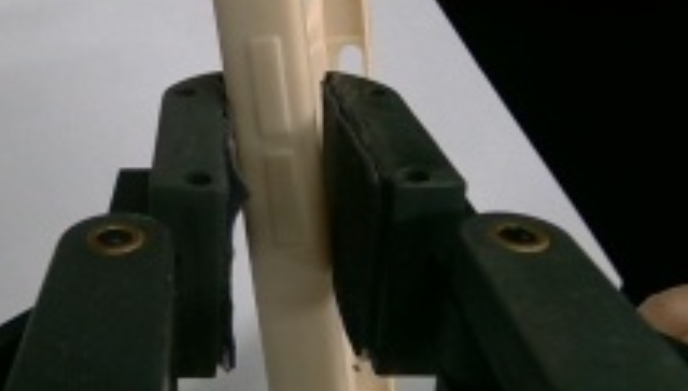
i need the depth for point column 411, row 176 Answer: 3.2 inches
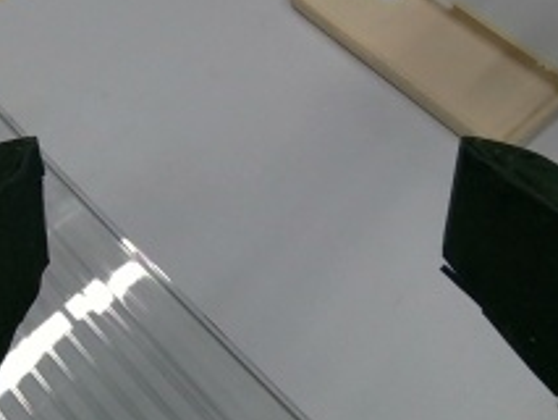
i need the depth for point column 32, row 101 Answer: 11.9 inches
